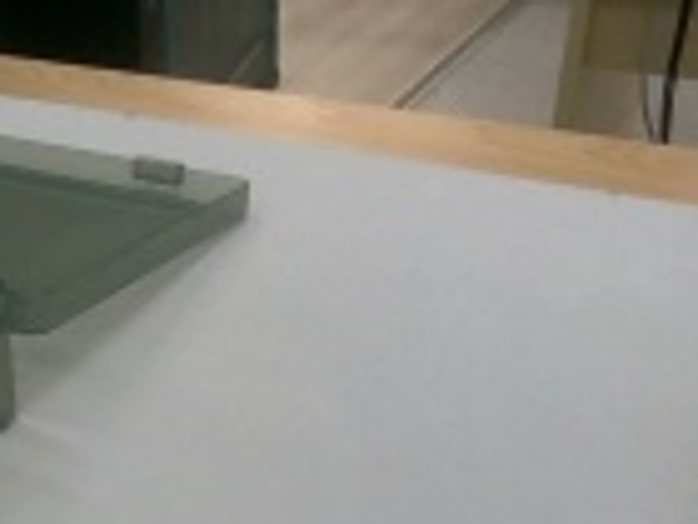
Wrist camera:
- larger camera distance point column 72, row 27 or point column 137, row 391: Point column 72, row 27.
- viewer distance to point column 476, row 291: 354 millimetres.
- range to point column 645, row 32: 1556 millimetres.
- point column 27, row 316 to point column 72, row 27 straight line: 1092 millimetres.
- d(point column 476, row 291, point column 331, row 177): 100 millimetres.
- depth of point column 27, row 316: 296 millimetres.
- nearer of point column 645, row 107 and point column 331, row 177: Point column 331, row 177.
